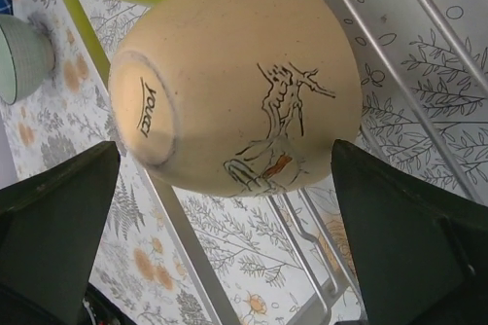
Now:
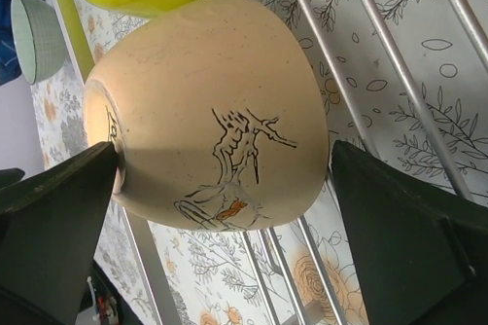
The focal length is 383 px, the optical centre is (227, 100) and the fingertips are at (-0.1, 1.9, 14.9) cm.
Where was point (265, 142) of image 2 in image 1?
[308, 94]
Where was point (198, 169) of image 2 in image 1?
[249, 125]
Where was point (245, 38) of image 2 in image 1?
out of view
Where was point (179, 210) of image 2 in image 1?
[228, 171]
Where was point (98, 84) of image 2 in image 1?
[134, 54]
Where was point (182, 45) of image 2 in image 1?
[217, 8]
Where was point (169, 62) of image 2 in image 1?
[208, 24]
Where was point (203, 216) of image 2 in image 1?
[250, 175]
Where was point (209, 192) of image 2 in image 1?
[259, 148]
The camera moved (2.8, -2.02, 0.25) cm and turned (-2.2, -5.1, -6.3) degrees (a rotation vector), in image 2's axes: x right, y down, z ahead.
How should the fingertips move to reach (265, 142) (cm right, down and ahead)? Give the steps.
Match in image 1: (308, 94)
Lens distortion: small
With the camera's turn undone = (308, 94) rotated by (2.2, 5.1, 6.3) degrees = (345, 90)
Shift in x = 345 - 265 = 80 px
Pixels from centre = 345 - 227 = 118 px
Depth = (focal length × move right - pixels from centre × move ahead) / shift = (383 × 2.8 - 118 × 0.25) / 80 = (1072.4 - 29.5) / 80 = 1042.9 / 80 = 13.0 cm
Right of the camera = (x - centre x) × depth / focal length = (265 - 227) × 13.0 / 383 = 1.3 cm
Down from the camera = (y - centre y) × depth / focal length = (142 - 100) × 13.0 / 383 = 1.4 cm
Offset = (right, down, depth) - fingertips = (1.3, 1.4, 13.0) - (-0.1, 1.9, 14.9) = (1.4, -0.5, -1.9) cm
Would closing now pinch that exact spot? maybe
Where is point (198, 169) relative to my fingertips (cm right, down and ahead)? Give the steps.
Match in image 1: (249, 125)
Lens distortion: small
With the camera's turn undone = (249, 125) rotated by (2.2, 5.1, 6.3) degrees = (281, 115)
Shift in x = 281 - 198 = 83 px
Pixels from centre = 281 - 227 = 54 px
Depth = (focal length × move right - pixels from centre × move ahead) / shift = (383 × 2.8 - 54 × 0.25) / 83 = (1072.4 - 13.5) / 83 = 1058.9 / 83 = 12.8 cm
Right of the camera = (x - centre x) × depth / focal length = (198 - 227) × 12.8 / 383 = -1.0 cm
Down from the camera = (y - centre y) × depth / focal length = (169 - 100) × 12.8 / 383 = 2.3 cm
Offset = (right, down, depth) - fingertips = (-1.0, 2.3, 12.8) - (-0.1, 1.9, 14.9) = (-0.9, 0.4, -2.1) cm
Would closing now pinch that exact spot? maybe
